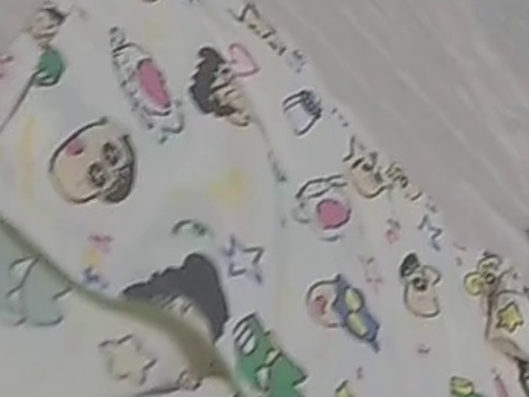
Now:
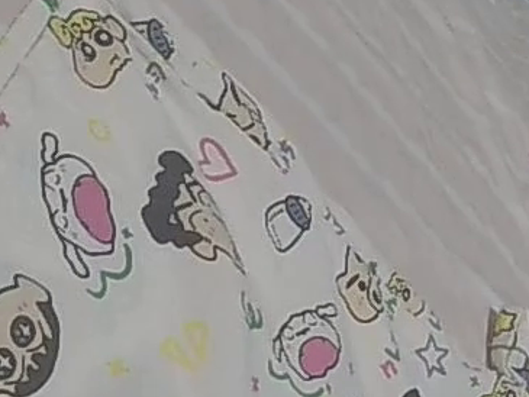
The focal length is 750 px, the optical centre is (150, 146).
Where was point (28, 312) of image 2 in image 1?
[113, 141]
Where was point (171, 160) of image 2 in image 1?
[208, 54]
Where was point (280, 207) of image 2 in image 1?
[295, 99]
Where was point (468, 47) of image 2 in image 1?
[456, 3]
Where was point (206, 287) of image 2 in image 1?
[241, 147]
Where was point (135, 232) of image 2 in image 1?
[185, 103]
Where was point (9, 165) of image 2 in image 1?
[90, 46]
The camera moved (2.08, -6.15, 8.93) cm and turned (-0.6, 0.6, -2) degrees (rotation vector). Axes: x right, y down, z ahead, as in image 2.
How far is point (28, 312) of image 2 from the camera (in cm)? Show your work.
Match in image 1: (113, 141)
Lens distortion: small
Corrected for the turn = (113, 141) rotated by (0.6, -0.6, 2) degrees = (105, 132)
Parallax in y = 132 - 312 = -180 px
Pixels from centre = 132 - 146 = -14 px
Depth = (focal length * move down - pixels from centre * move ahead) / parallax = (750 * (-6.15) - (-14) * 8.93) / (-180) = (-4612.5 - (-125.02)) / (-180) = -4487.48 / (-180) = 24.9 cm
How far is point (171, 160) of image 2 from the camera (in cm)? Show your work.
Match in image 1: (208, 54)
Lens distortion: small
Corrected for the turn = (208, 54) rotated by (0.6, -0.6, 2) degrees = (203, 48)
Parallax in y = 48 - 160 = -112 px
Pixels from centre = 48 - 146 = -98 px
Depth = (focal length * move down - pixels from centre * move ahead) / parallax = (750 * (-6.15) - (-98) * 8.93) / (-112) = (-4612.5 - (-875.14)) / (-112) = -3737.36 / (-112) = 33.4 cm
